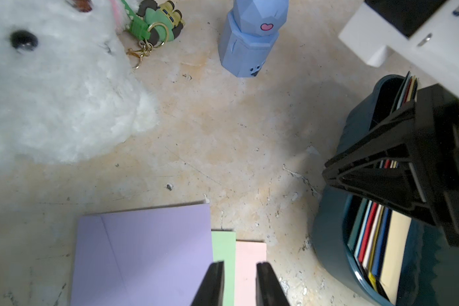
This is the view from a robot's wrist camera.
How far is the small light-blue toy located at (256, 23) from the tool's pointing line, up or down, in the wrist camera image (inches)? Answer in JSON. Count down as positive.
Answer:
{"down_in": -3.6}
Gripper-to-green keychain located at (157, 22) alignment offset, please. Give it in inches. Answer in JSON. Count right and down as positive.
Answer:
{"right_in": -3.8, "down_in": -3.7}
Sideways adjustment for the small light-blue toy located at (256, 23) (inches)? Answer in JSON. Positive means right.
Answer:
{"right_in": 0.5}
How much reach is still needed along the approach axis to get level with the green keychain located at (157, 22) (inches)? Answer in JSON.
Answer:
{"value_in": 8.6}
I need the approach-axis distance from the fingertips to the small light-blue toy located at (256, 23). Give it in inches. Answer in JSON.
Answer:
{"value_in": 7.5}
